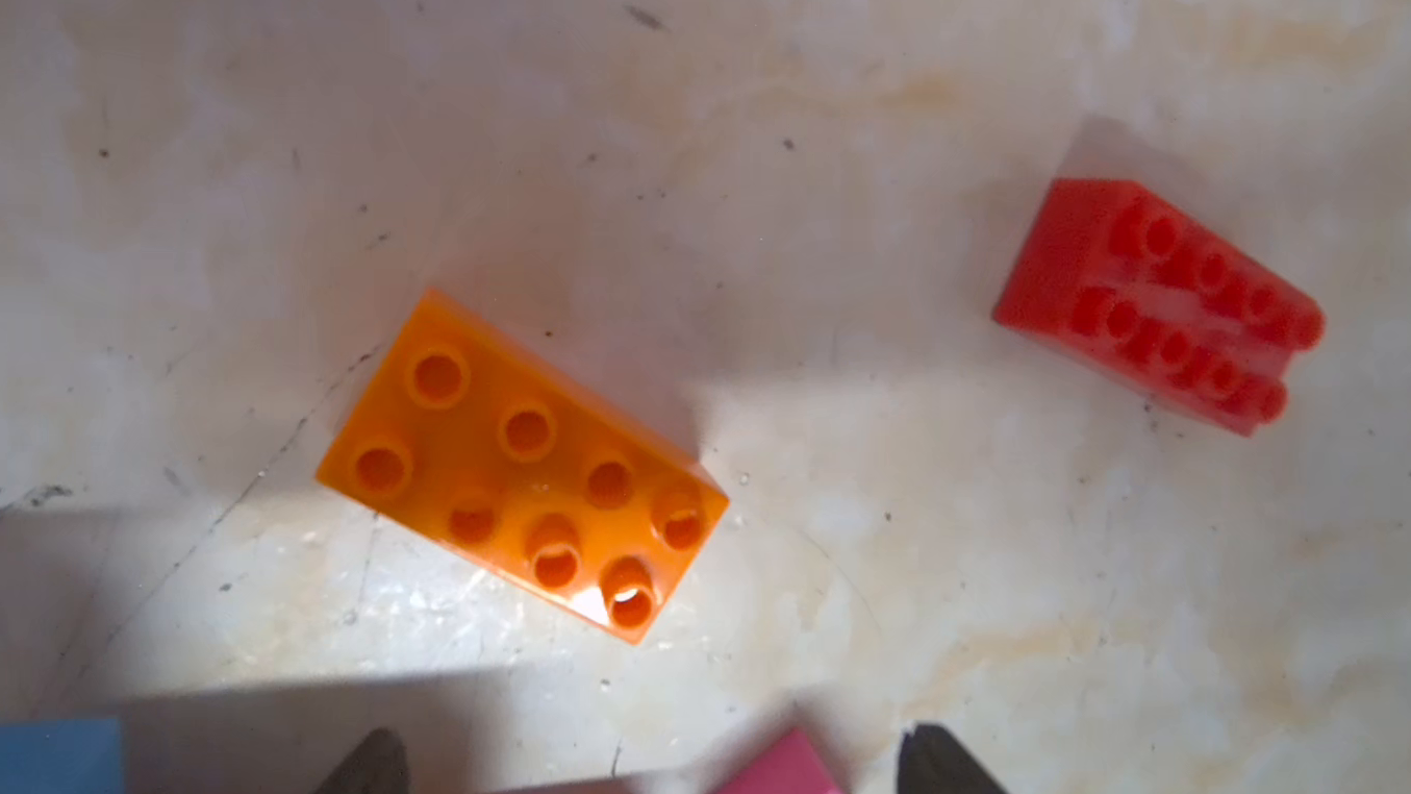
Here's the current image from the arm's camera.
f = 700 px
the orange brick, width 0.032 m
Guess the length of the orange brick. 0.062 m
